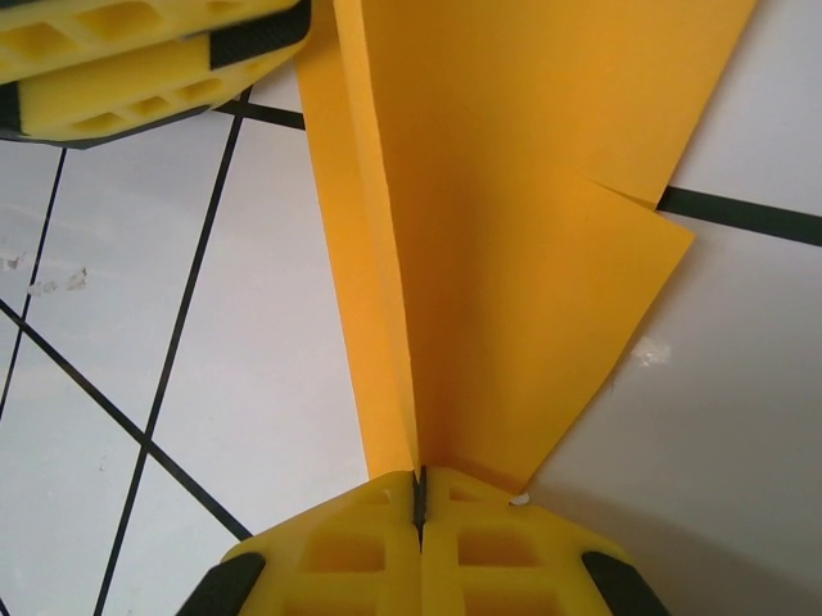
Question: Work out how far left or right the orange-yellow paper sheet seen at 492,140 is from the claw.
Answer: right by 1.3 cm

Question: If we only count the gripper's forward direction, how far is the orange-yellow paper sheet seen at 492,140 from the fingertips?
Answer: 2.7 cm

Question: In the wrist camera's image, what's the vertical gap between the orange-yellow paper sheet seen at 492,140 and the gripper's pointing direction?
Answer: up by 6.0 cm

